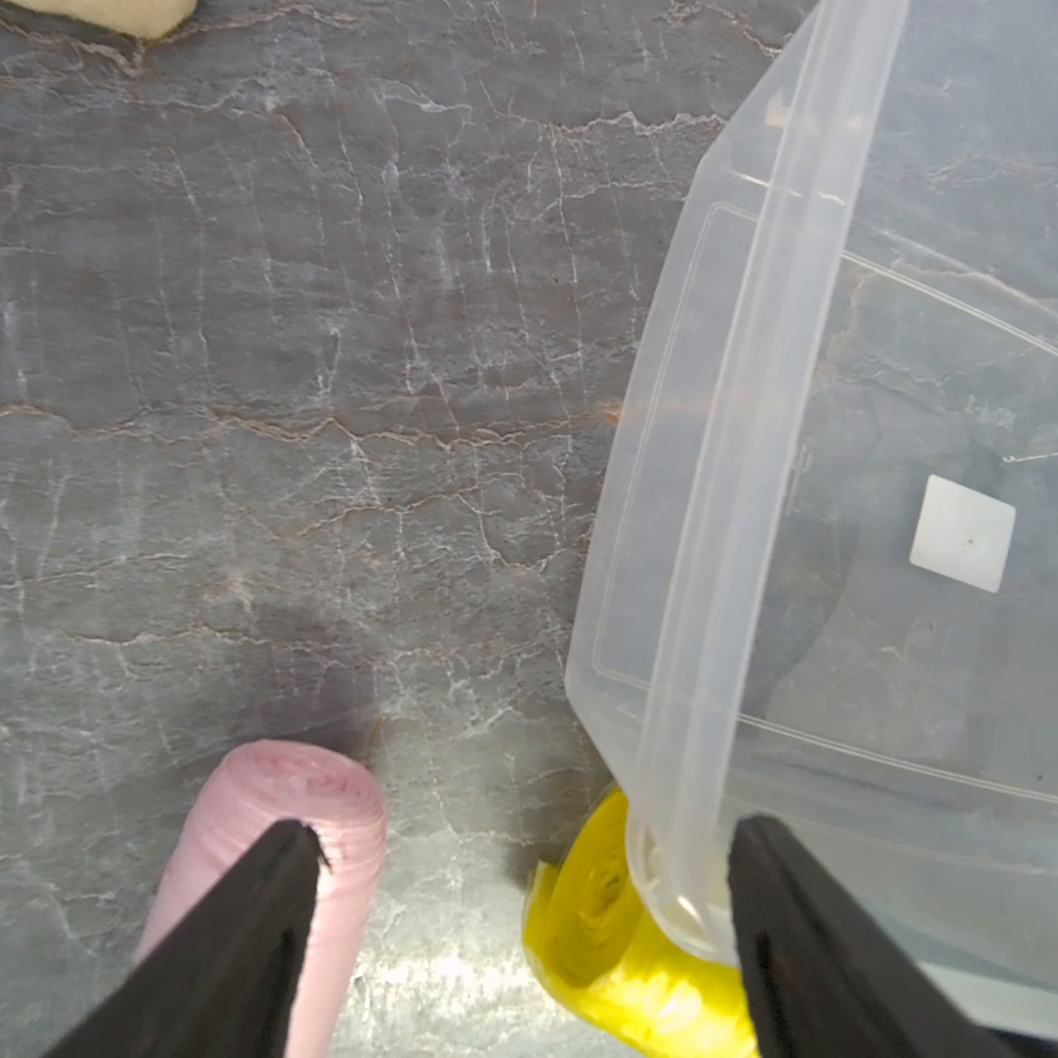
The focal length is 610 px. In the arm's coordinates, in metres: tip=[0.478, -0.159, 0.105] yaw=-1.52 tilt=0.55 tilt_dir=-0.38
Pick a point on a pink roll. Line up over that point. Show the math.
Pink roll: at (279, 779)
Where the gripper would land: (436, 696)
Gap right in the picture ≈ -0.040 m
Gap up in the picture ≈ -0.007 m
Picture right, in the arm's axes = (cos(yaw), sin(yaw)) = (cos(-1.52), sin(-1.52)) = (0.051, -0.999)
Picture up, in the arm's axes = (-sin(yaw), cos(yaw)) = (0.999, 0.051)
Move = gap right × picture right + gap up × picture up = -0.040 × (0.051, -0.999) + (-0.007) × (0.999, 0.051) = (-0.009, 0.040) m
Target = tip + move = (0.478, -0.159) + (-0.009, 0.040) = (0.469, -0.119) m
Distance to move = √((-0.009)² + 0.040²) = 0.041 m
Lined up before the move (within 0.02 m)? 0.041 ≥ 0.02, so no
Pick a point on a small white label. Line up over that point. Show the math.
Small white label: at (963, 538)
Where the gripper would land: (436, 696)
Gap right in the picture ≈ 0.189 m
Gap up in the picture ≈ 0.041 m
Picture right, in the arm's axes = (cos(yaw), sin(yaw)) = (cos(-1.52), sin(-1.52)) = (0.051, -0.999)
Picture up, in the arm's axes = (-sin(yaw), cos(yaw)) = (0.999, 0.051)
Move = gap right × picture right + gap up × picture up = 0.189 × (0.051, -0.999) + 0.041 × (0.999, 0.051) = (0.051, -0.187) m
Target = tip + move = (0.478, -0.159) + (0.051, -0.187) = (0.529, -0.346) m
Distance to move = √(0.051² + (-0.187)²) = 0.194 m
Lined up before the move (within 0.02 m)? 0.194 ≥ 0.02, so no
